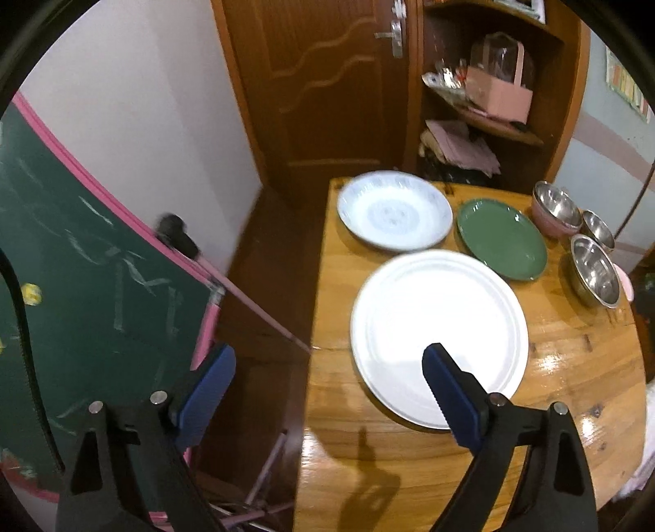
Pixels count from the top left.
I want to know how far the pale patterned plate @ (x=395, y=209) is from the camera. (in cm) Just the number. 38.8
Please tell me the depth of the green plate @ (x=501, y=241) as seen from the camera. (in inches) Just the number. 13.1
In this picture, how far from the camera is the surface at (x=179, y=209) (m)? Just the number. 0.745
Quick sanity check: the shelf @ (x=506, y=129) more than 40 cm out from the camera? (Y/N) Y.
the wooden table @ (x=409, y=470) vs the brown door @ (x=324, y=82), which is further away brown door
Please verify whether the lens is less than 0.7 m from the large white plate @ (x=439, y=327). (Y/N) Y.
